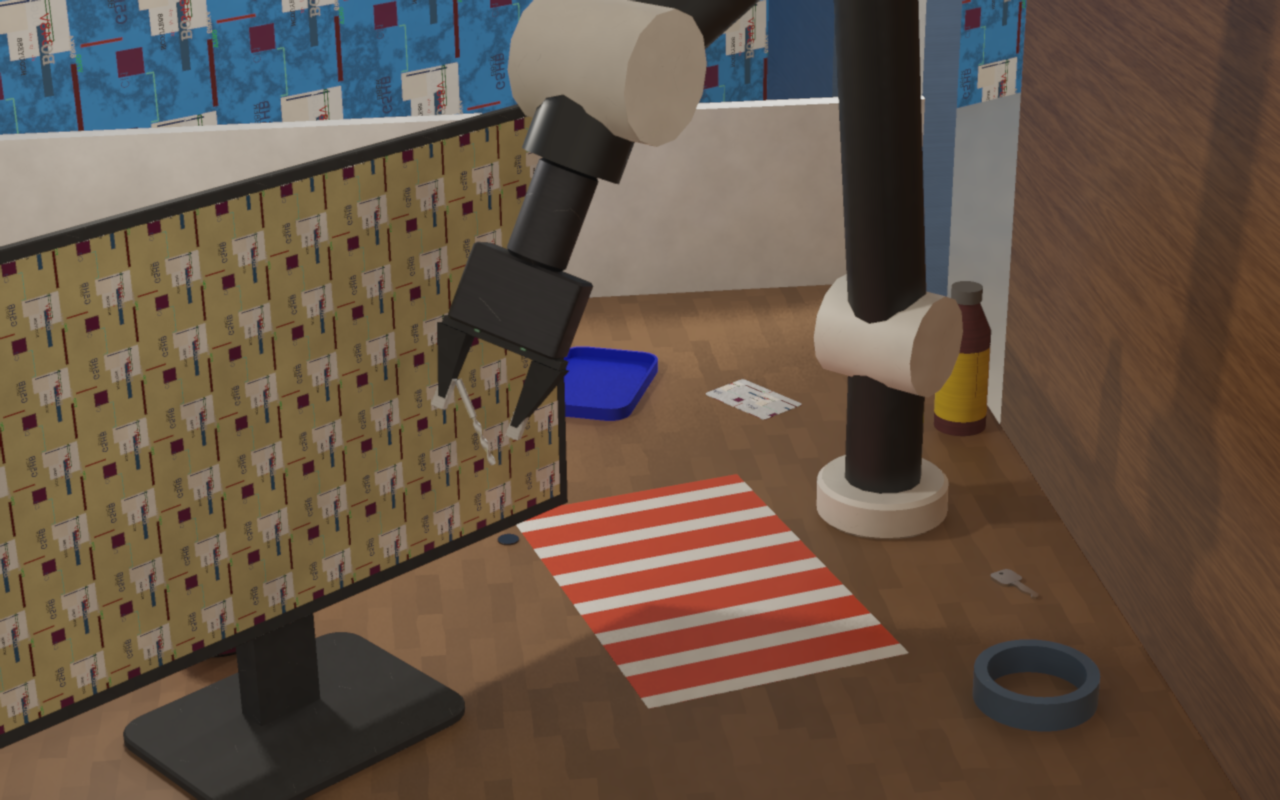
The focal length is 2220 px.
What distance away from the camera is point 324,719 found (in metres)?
1.679

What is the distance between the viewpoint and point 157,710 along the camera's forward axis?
1.693m

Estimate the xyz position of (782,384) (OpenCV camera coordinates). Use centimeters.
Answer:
(14.6, -1.6, 226.8)

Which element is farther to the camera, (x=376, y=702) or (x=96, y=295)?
(x=376, y=702)

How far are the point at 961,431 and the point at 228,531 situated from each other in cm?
83.1

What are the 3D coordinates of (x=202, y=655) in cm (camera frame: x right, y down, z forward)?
(-31.5, 18.4, 159.8)

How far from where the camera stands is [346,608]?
1854 millimetres

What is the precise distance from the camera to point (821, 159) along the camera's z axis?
8.073ft

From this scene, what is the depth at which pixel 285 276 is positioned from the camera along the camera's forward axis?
1550 millimetres

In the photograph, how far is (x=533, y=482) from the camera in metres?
1.789

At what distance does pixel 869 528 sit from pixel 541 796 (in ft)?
1.561

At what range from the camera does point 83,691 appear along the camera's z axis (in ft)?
5.026

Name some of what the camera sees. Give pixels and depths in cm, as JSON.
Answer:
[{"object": "key", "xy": [1012, 580], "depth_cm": 188.1}, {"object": "bottle", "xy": [970, 369], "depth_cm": 212.2}]

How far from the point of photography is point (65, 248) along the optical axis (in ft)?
4.656

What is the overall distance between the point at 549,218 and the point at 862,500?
0.591 metres

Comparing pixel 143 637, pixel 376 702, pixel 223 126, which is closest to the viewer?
pixel 143 637

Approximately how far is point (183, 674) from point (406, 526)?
0.743 ft

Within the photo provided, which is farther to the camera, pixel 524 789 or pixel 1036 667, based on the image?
pixel 1036 667
